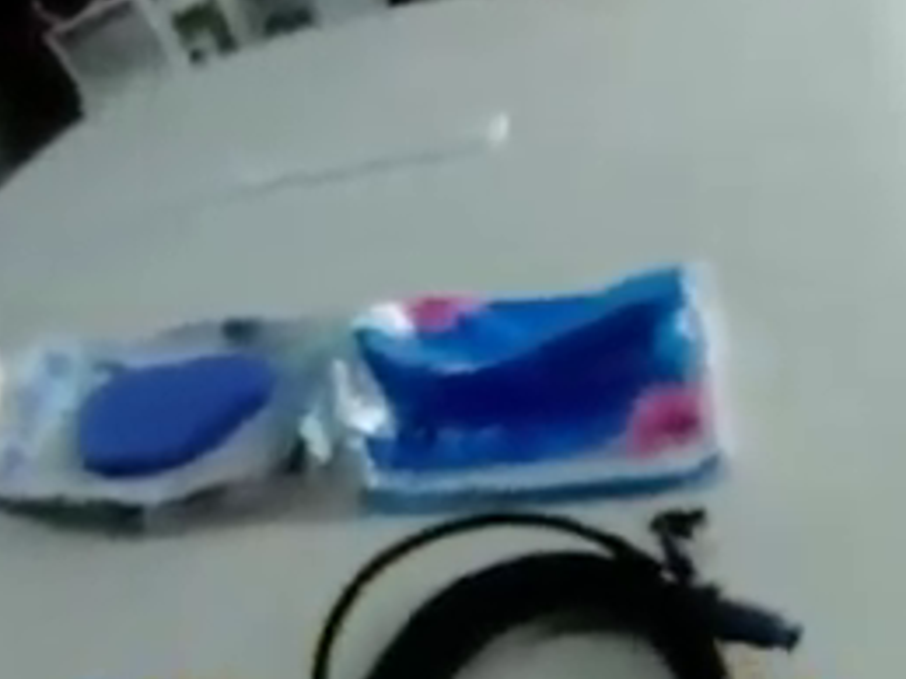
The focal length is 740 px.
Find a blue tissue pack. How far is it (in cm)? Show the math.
Position in the image: (473, 400)
Endpoints: (342, 418), (710, 372)
Span in the image = √((710 - 342)² + (418 - 372)²) = 371 px
Real span ≈ 13.5 cm
Depth = focal length × real span / span in the image = 740 × 13.5 / 371 = 26.9 cm
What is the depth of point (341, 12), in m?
2.73
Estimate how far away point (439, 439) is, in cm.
27.2
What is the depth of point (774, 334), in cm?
27.6
